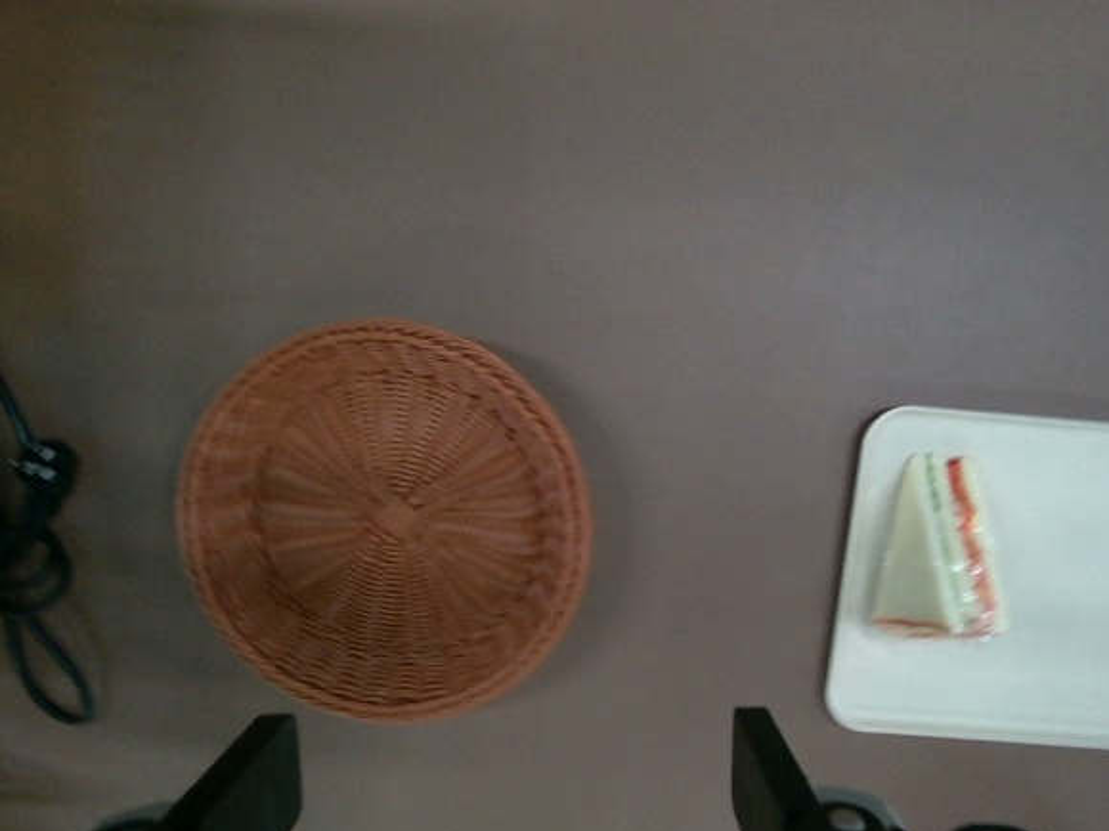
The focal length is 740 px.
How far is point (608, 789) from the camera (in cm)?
61.4
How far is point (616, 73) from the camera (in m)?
0.524
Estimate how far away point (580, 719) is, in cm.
60.4
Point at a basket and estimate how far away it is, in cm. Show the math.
Position in the image: (385, 507)
Endpoints: (239, 375), (534, 669)
Size in pixels = sqrt((534 - 239)**2 + (669 - 375)**2) = 416 px
Physical size ~ 29.0 cm
Distance from the camera = focal length * physical size / size in pixels = 740 * 29.0 / 416 = 51.6 cm
